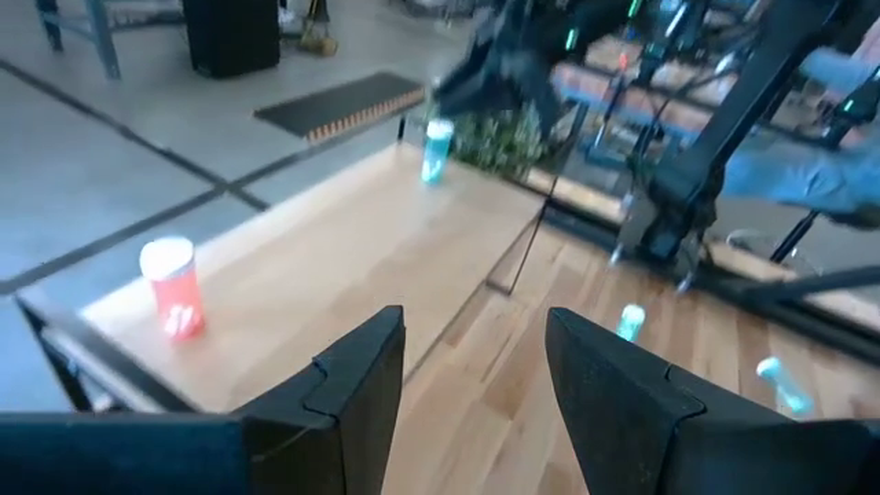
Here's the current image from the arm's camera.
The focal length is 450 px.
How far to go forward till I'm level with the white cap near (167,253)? 13.8 cm
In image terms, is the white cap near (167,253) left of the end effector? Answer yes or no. yes
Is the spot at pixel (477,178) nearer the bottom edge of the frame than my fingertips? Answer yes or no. no
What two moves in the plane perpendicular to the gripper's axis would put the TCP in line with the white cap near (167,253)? 16.7 cm to the left, 3.2 cm down
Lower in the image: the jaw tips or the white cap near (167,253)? the jaw tips
